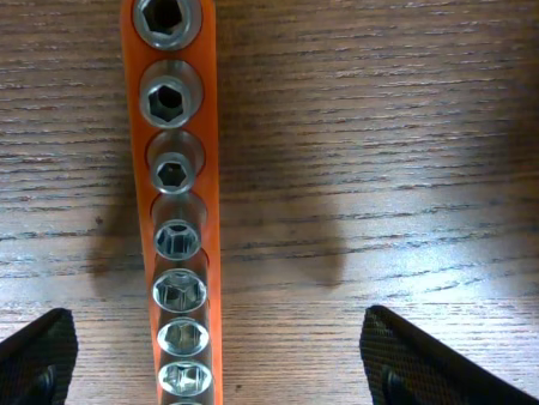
The gap between the jaw tips and the orange socket rail at [168, 7] is about 7.2 cm.
